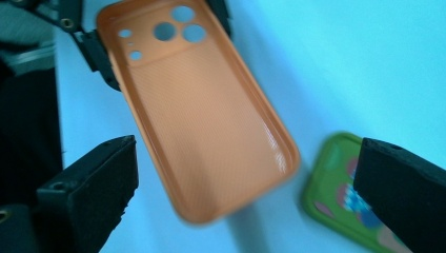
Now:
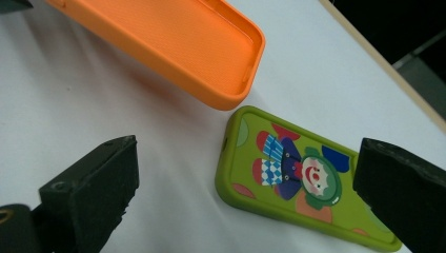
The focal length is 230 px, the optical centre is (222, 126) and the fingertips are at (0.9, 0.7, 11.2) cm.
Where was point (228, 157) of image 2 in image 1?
[314, 176]
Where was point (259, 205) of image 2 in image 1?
[338, 226]
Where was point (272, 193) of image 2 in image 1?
[354, 218]
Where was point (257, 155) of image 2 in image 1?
[344, 179]
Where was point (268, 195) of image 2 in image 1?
[349, 219]
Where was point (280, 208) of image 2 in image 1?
[361, 234]
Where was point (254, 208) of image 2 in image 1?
[333, 226]
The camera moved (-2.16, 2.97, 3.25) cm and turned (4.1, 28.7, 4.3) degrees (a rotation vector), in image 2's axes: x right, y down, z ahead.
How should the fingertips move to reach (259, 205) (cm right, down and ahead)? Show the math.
In image 1: (338, 226)
Lens distortion: small
Corrected for the turn = (338, 226) rotated by (-4.1, -28.7, -4.3) degrees = (223, 229)
Shift in x = 223 - 259 = -36 px
Pixels from centre = 223 - 222 = 1 px
Depth = (focal length * move right - pixels from centre * move ahead) / shift = (230 * (-2.16) - 1 * 3.25) / (-36) = (-496.8 - 3.25) / (-36) = -500.05 / (-36) = 13.9 cm
Right of the camera = (x - centre x) * depth / focal length = (259 - 222) * 13.9 / 230 = 2.2 cm
Down from the camera = (y - centre y) * depth / focal length = (205 - 126) * 13.9 / 230 = 4.8 cm
Offset = (right, down, depth) - fingertips = (2.2, 4.8, 13.9) - (0.9, 0.7, 11.2) = (1.3, 4.1, 2.7) cm
Between the fingers? no
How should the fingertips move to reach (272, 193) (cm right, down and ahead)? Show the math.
In image 1: (354, 218)
Lens distortion: small
Corrected for the turn = (354, 218) rotated by (-4.1, -28.7, -4.3) degrees = (234, 218)
Shift in x = 234 - 272 = -38 px
Pixels from centre = 234 - 222 = 12 px
Depth = (focal length * move right - pixels from centre * move ahead) / shift = (230 * (-2.16) - 12 * 3.25) / (-38) = (-496.8 - 39) / (-38) = -535.8 / (-38) = 14.1 cm
Right of the camera = (x - centre x) * depth / focal length = (272 - 222) * 14.1 / 230 = 3.1 cm
Down from the camera = (y - centre y) * depth / focal length = (193 - 126) * 14.1 / 230 = 4.1 cm
Offset = (right, down, depth) - fingertips = (3.1, 4.1, 14.1) - (0.9, 0.7, 11.2) = (2.2, 3.4, 2.9) cm
Between the fingers? no
